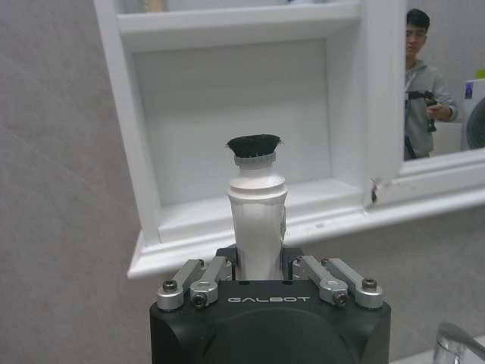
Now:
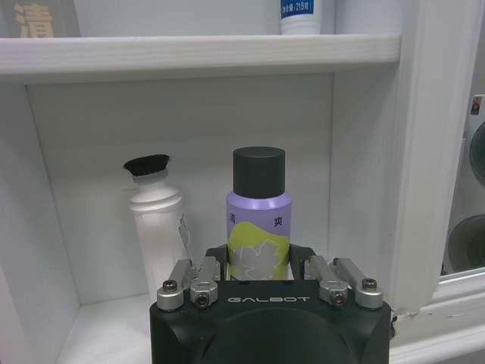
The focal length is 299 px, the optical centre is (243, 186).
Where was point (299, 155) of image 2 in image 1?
[305, 96]
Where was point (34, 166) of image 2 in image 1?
[139, 102]
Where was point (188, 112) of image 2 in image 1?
[230, 68]
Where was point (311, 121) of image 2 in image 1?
[311, 72]
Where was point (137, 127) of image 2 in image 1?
[198, 78]
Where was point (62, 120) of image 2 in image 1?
[152, 75]
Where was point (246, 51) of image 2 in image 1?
[271, 15]
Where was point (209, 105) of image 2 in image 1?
[243, 63]
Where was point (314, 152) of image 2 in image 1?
[315, 94]
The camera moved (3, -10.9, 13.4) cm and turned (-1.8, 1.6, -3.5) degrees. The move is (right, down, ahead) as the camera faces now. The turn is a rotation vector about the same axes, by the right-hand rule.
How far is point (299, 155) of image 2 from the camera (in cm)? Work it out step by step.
Same point in image 1: (305, 96)
Lens distortion: small
With the camera's turn undone = (305, 96) rotated by (1.8, -1.6, 3.5) degrees = (303, 90)
Parallax in y = 90 − 155 = -65 px
Pixels from centre = 90 − 186 = -96 px
Depth = (focal length × move down − pixels from centre × move ahead) ÷ parallax = (299 × (-10.9) − (-96) × 13.4) ÷ (-65) = (-3259.1 − (-1286.4)) ÷ (-65) = -1972.7 ÷ (-65) = 30.3 cm
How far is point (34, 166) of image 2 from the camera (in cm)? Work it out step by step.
Same point in image 1: (139, 102)
Lens distortion: small
With the camera's turn undone = (139, 102) rotated by (1.8, -1.6, 3.5) degrees = (134, 84)
Parallax in x = 134 − 34 = 100 px
Pixels from centre = 134 − 243 = -109 px
Depth = (focal length × move right − pixels from centre × move ahead) ÷ parallax = (299 × 3 − (-109) × 13.4) ÷ 100 = (897 − (-1460.6)) ÷ 100 = 2357.6 ÷ 100 = 23.6 cm
